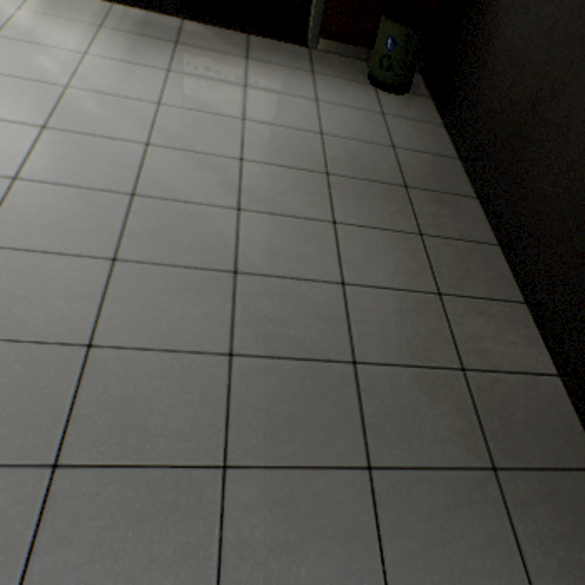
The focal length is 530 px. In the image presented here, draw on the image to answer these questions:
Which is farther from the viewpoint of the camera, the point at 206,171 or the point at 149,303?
the point at 206,171

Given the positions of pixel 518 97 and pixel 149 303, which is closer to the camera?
pixel 149 303

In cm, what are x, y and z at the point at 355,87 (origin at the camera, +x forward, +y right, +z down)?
(440, 53, -158)

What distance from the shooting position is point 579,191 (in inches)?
99.1

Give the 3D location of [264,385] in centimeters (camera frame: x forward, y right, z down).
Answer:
(207, -9, 36)

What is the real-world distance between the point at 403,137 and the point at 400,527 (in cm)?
294

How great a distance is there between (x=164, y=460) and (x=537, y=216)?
7.55ft

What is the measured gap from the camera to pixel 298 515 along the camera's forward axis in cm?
168

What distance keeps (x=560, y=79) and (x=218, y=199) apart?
193 cm

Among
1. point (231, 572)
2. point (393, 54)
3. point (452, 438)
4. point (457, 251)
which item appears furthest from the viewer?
point (393, 54)

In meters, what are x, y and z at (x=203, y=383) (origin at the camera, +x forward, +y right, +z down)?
(2.04, -0.32, 0.35)

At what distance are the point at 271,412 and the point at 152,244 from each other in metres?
1.04

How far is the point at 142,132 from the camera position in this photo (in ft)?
10.9

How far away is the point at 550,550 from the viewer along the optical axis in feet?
5.46

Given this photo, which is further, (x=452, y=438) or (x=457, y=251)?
(x=457, y=251)

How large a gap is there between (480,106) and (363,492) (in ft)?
10.0

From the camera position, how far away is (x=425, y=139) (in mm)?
3950

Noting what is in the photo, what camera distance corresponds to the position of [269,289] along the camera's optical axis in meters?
2.48

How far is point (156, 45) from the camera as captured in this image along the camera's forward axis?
167 inches

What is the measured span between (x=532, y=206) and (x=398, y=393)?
1534 mm

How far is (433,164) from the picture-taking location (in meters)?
3.68

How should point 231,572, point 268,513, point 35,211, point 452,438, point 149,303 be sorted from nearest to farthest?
1. point 231,572
2. point 268,513
3. point 452,438
4. point 149,303
5. point 35,211

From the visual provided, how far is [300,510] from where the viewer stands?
1696 mm
